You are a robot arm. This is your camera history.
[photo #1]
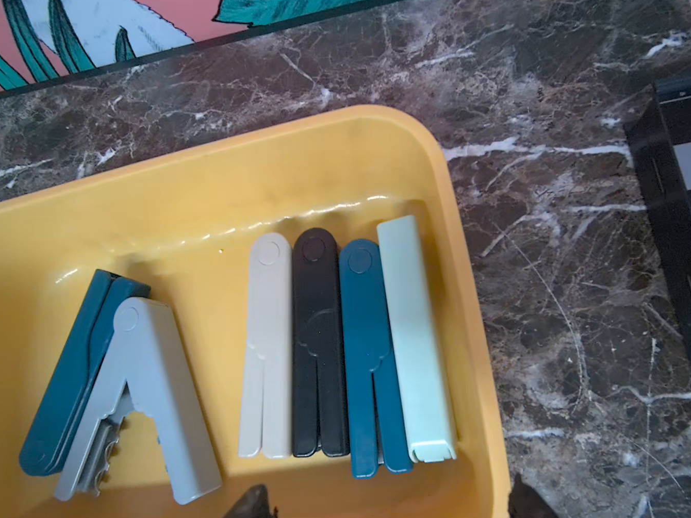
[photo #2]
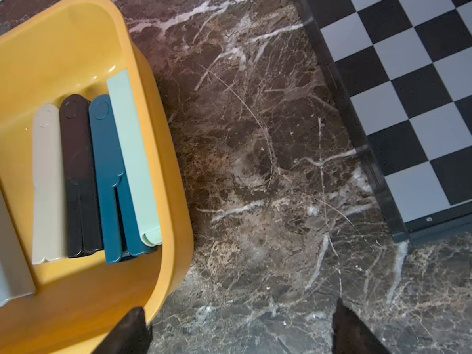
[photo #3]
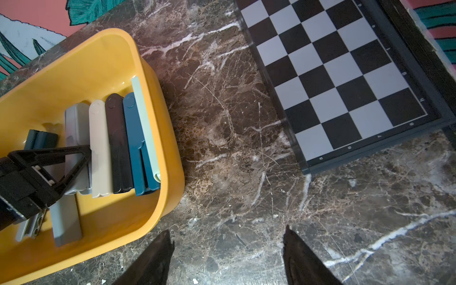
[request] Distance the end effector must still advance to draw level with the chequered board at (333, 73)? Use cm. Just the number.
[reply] 12.2
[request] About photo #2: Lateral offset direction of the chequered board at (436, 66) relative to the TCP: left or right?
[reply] right
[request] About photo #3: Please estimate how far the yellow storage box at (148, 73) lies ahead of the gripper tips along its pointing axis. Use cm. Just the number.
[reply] 14.8
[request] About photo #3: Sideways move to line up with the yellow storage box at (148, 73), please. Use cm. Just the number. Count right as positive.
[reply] -9.7
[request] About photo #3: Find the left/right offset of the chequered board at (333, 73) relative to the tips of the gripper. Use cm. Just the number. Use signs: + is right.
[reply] +11.3
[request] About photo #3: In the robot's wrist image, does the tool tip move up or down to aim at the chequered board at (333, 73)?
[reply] up
